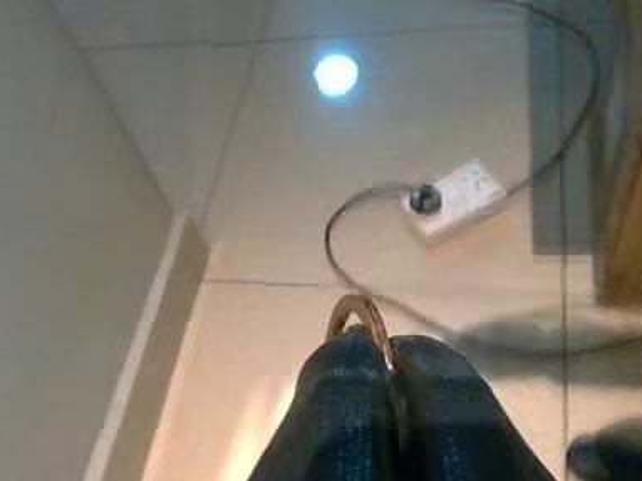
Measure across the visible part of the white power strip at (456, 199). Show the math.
Real size ≈ 13.0 cm
Opposite edges: (413, 223), (494, 179)
Size in pixels = √((494 - 413)² + (223 - 179)²) = 92 px
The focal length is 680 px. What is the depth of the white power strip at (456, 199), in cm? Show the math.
Depth = focal length · real size / size in pixels = 680 · 13.0 / 92 = 96.1 cm
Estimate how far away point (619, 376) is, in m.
0.831
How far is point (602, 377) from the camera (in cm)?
83.4
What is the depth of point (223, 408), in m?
0.894
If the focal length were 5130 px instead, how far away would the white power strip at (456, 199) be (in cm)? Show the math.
Depth = focal length · real size / size in pixels = 5130 · 13.0 / 92 = 724.9 cm
